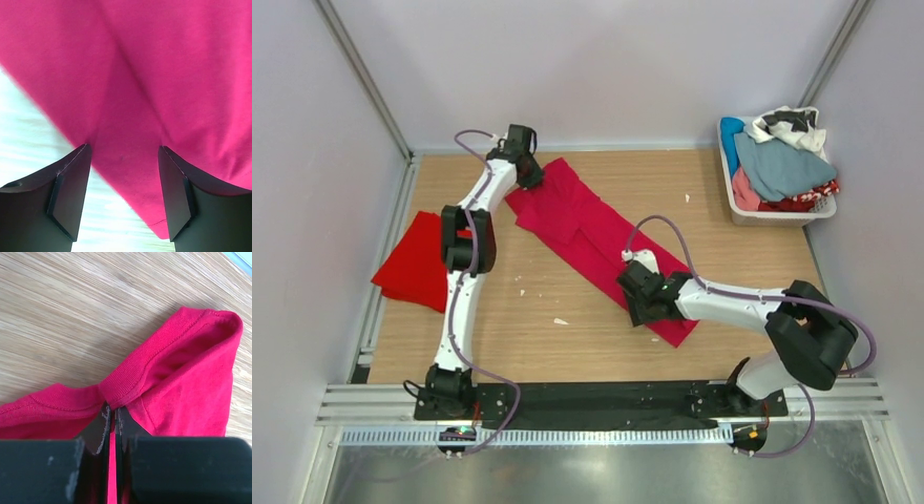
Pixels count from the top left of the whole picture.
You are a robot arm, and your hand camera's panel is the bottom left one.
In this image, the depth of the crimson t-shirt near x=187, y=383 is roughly 16.7 cm.
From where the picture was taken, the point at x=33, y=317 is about 12.3 cm away.
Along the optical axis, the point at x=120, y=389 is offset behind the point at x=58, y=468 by 10.8 cm.
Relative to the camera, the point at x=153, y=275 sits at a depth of 14.3 cm.
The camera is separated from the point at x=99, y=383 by 15.2 cm.
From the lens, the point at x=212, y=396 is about 18.2 cm away.
